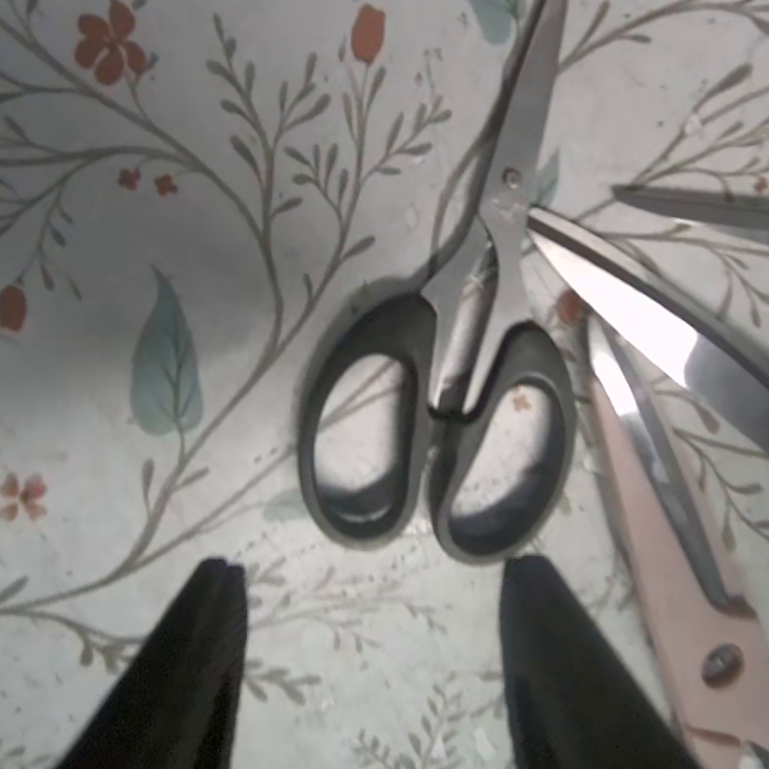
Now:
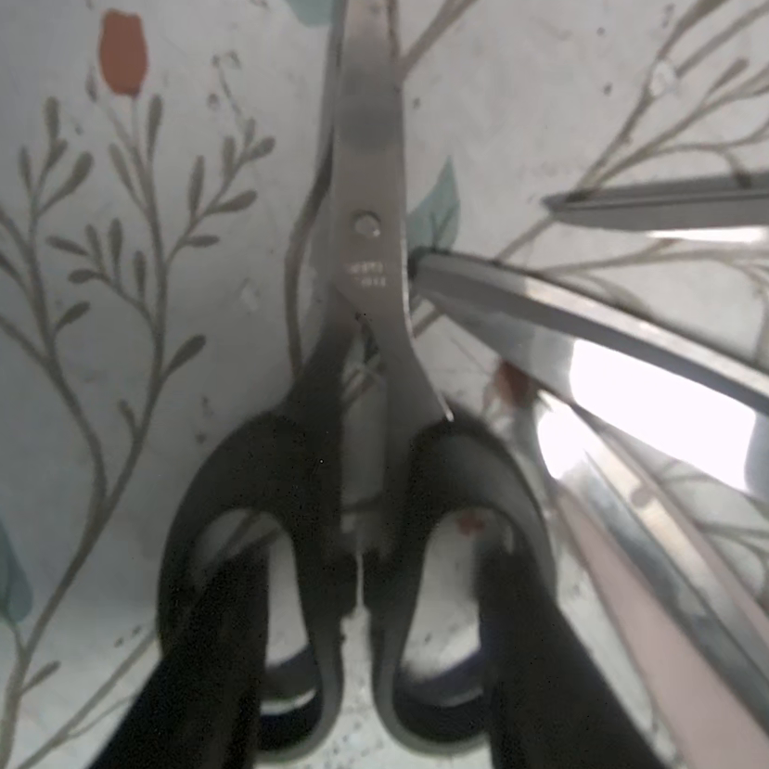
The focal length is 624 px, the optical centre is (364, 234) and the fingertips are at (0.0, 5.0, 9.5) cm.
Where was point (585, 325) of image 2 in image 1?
[624, 273]
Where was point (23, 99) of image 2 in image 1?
[294, 49]
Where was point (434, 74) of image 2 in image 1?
[560, 91]
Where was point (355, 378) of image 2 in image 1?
[469, 285]
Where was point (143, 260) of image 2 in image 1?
[346, 176]
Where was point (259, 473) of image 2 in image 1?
[397, 335]
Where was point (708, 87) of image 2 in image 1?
[718, 135]
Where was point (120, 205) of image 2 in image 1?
[340, 135]
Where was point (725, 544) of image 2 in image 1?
[682, 444]
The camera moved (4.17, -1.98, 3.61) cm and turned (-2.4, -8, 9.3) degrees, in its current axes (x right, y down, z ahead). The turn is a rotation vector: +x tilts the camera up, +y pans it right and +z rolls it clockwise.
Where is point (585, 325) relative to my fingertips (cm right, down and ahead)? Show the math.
Match in image 1: (624, 273)
Lens distortion: small
Without the rotation = (624, 273) rotated by (2.4, 8, -9.3) degrees = (734, 196)
Parallax in x = 734 - 585 = 149 px
Pixels from centre = 734 - 364 = 370 px
Depth = (focal length * move right - pixels from centre * move ahead) / parallax = (624 * 4.17 - 370 * 3.61) / 149 = (2602.08 - 1335.7) / 149 = 1266.38 / 149 = 8.5 cm
Right of the camera = (x - centre x) * depth / focal length = (585 - 364) * 8.5 / 624 = 3.0 cm
Down from the camera = (y - centre y) * depth / focal length = (325 - 234) * 8.5 / 624 = 1.2 cm
From the fingertips = (right, down, depth) - fingertips = (3.0, 1.2, 8.5) - (0.0, 5.0, 9.5) = (3.0, -3.8, -1.0) cm
Between the fingers? no
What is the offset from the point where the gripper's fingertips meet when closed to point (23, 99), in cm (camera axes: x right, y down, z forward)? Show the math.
Match in image 1: (294, 49)
Lens distortion: small
Without the rotation = (294, 49) rotated by (2.4, 8, -9.3) degrees = (350, 29)
Parallax in x = 350 - 23 = 327 px
Pixels from centre = 350 - 364 = -14 px
Depth = (focal length * move right - pixels from centre * move ahead) / parallax = (624 * 4.17 - (-14) * 3.61) / 327 = (2602.08 - (-50.54)) / 327 = 2652.62 / 327 = 8.1 cm
Right of the camera ~ -4.4 cm
Down from the camera ~ -1.6 cm
From the fingertips = (right, down, depth) - fingertips = (-4.4, -1.6, 8.1) - (0.0, 5.0, 9.5) = (-4.4, -6.6, -1.4) cm
Between the fingers? no
